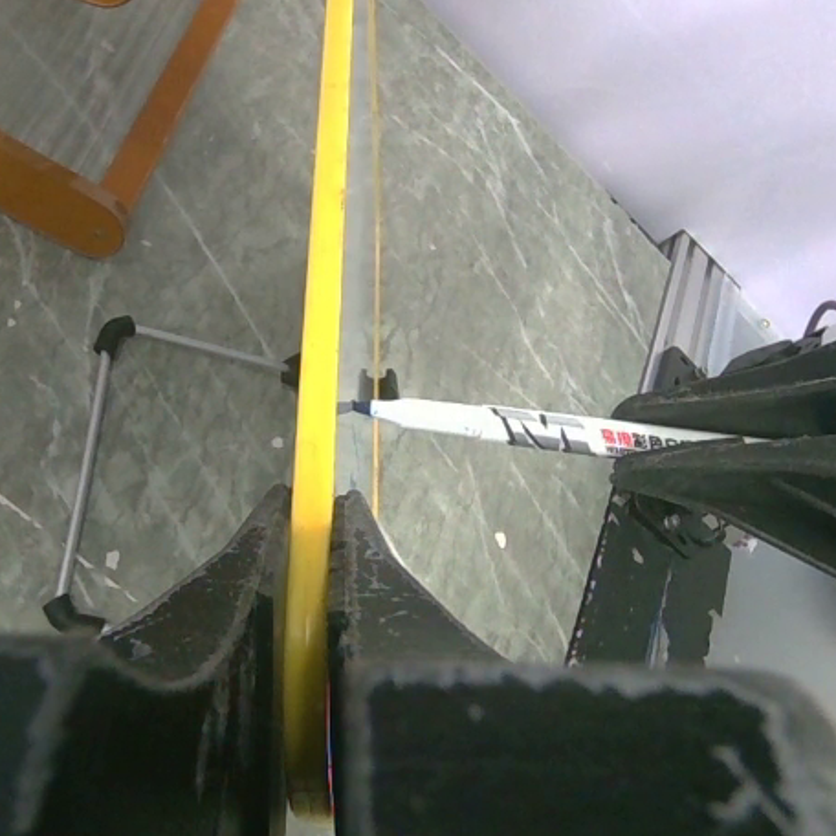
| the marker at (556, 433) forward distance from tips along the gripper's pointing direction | 46 millimetres |
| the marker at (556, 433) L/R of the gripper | right |
